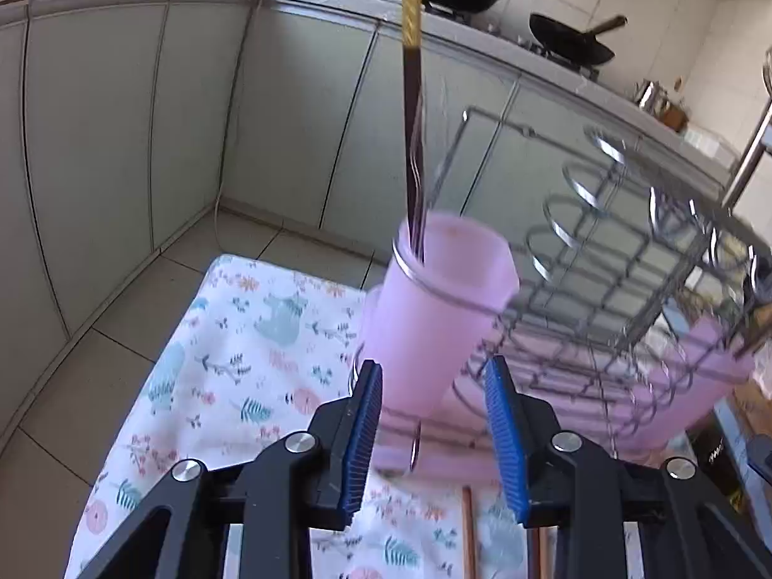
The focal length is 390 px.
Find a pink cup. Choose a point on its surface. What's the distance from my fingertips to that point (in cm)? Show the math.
Where the fingertips would meet: pixel (433, 371), depth ≈ 13.1 cm
Pink cup: pixel (423, 330), depth ≈ 17.6 cm
Ahead = object depth - fingertip depth = 17.6 - 13.1 = 4.5 cm
Right of the fingertips ≈ -0.4 cm
Down from the fingertips ≈ -0.7 cm
Total distance = √(ahead² + right² + down²) = √(4.5² + (-0.4)² + (-0.7)²) = 4.6 cm
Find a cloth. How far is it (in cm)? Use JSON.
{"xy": [265, 342], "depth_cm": 28.1}
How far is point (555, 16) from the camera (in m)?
1.22
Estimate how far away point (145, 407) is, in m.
0.20
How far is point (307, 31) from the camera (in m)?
0.84
